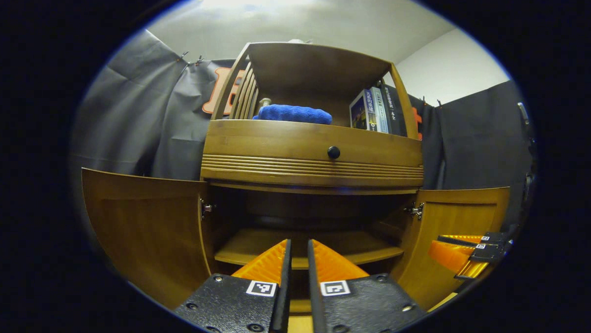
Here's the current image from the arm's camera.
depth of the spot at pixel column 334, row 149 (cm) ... 30.1
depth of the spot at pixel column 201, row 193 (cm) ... 28.6
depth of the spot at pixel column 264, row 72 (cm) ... 60.1
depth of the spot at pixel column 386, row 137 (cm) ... 32.2
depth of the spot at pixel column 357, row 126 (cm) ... 57.8
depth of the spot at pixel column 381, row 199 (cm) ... 48.4
